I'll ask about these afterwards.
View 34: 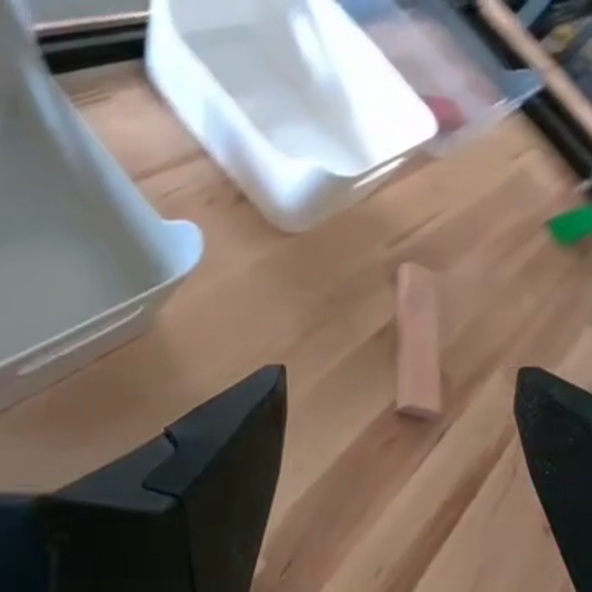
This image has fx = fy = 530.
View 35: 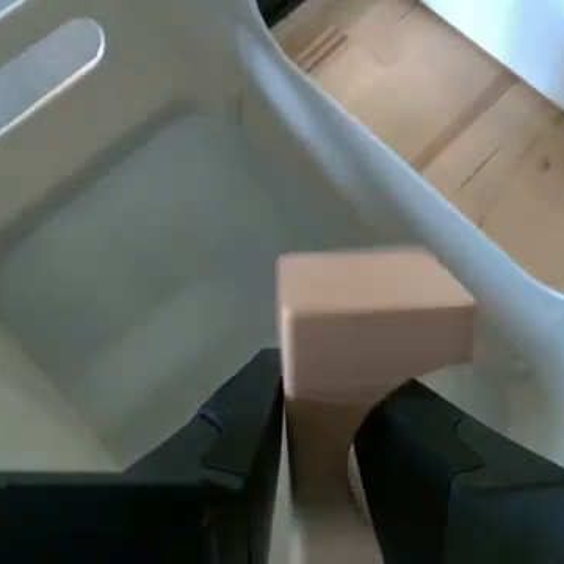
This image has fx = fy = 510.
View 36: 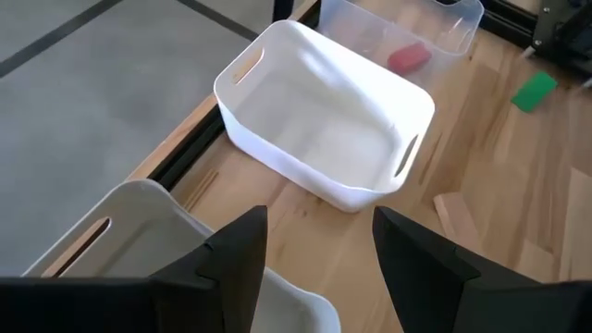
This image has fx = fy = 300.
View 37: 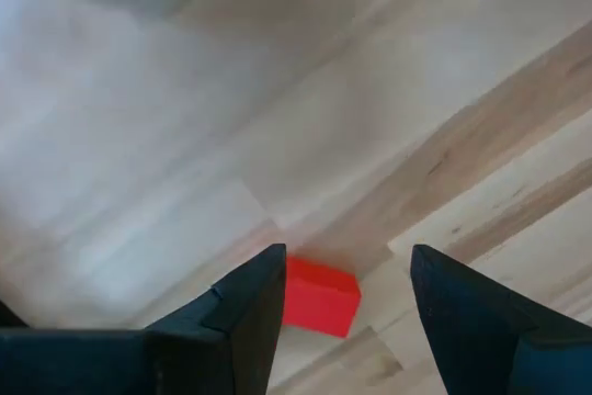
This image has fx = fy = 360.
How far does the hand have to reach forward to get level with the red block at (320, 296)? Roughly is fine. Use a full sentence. In the pointing direction, the distance still to close between the jaws and the red block at (320, 296) is 8 centimeters.
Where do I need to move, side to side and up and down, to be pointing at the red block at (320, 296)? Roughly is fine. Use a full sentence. The horizontal and vertical correction to target the red block at (320, 296) is 1 centimeter left and 7 centimeters down.
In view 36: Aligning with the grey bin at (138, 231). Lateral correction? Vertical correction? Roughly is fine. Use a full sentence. Getting the TCP in line with the grey bin at (138, 231) takes 16 centimeters left and 9 centimeters down.
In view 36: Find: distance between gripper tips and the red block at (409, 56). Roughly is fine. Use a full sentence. The red block at (409, 56) lies roughly 34 centimeters from the fingertips.
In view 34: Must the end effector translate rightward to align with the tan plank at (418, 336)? Yes.
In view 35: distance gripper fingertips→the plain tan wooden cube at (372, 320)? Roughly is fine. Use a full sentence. From the fingertips, the distance to the plain tan wooden cube at (372, 320) comes to 4 centimeters.
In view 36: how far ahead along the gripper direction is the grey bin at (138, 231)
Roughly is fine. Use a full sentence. The axial distance from the jaws to the grey bin at (138, 231) is 14 centimeters.
